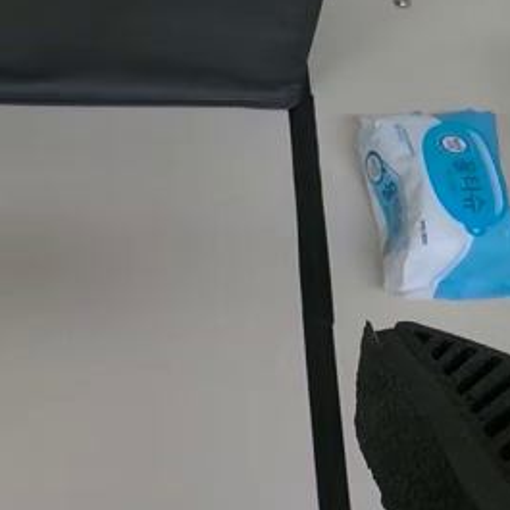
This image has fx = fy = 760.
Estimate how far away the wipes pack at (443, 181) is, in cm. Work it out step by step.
Real size ≈ 11.8 cm
Edges: (430, 116), (468, 299)
Size in the image = √((468 − 430)² + (299 − 116)²) = 187 px
Distance from the camera = focal length × real size ÷ size in the image = 760 × 11.8 ÷ 187 = 48.0 cm
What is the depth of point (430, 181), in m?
0.450
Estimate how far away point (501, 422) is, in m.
0.090
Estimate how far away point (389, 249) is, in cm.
47.0
